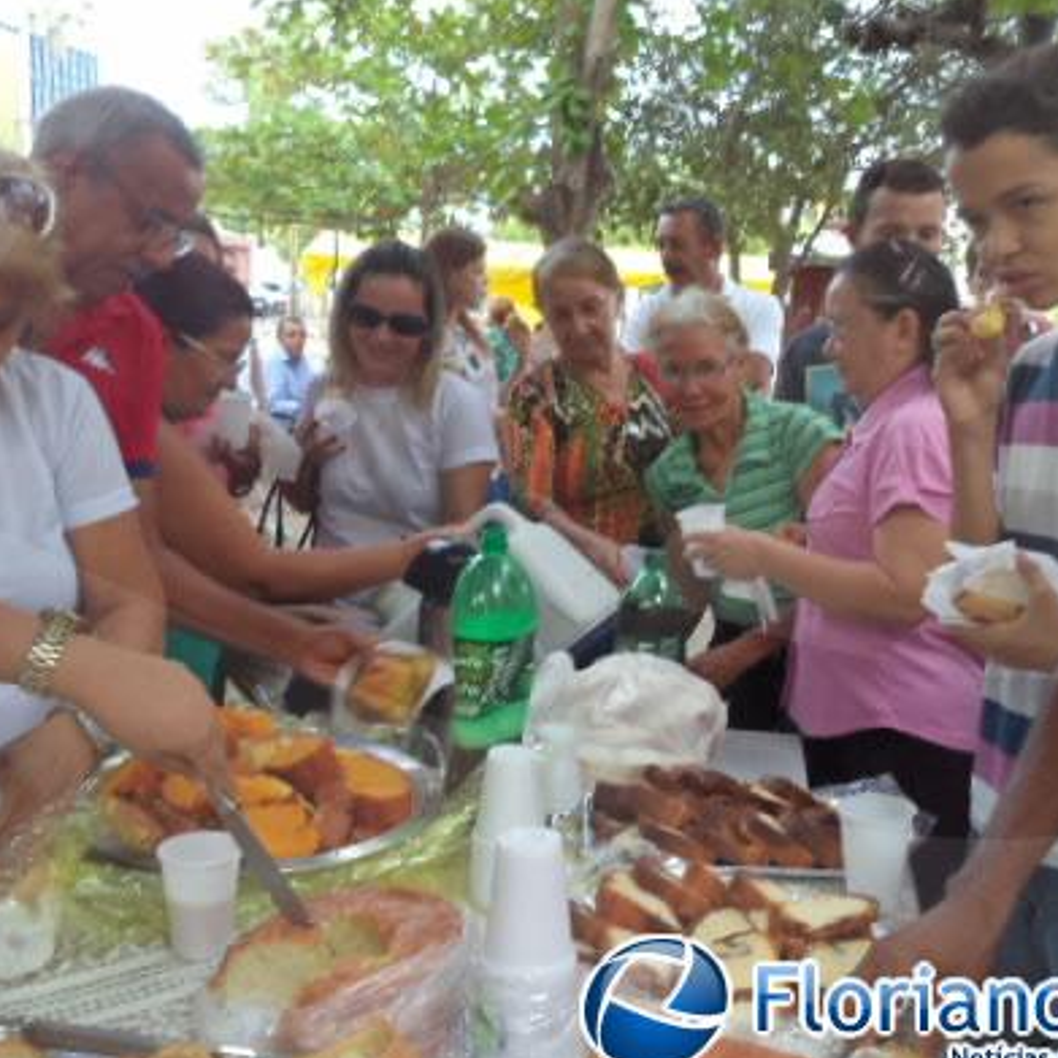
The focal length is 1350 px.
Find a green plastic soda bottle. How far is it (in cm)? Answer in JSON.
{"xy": [491, 645], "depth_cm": 182.6}
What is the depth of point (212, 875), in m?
1.430
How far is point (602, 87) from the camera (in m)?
1.384
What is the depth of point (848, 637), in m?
1.982
